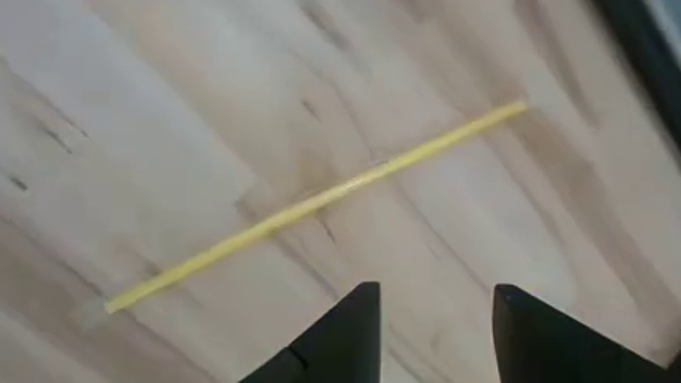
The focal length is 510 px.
| real distance the surface at (258, 163) to the surface at (239, 18) | 2.9 in |
| which farther the surface at (582, 355) or the stick at (310, 206) | the stick at (310, 206) |
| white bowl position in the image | not in this picture |
| depth at the surface at (664, 222) | 14.0 in |
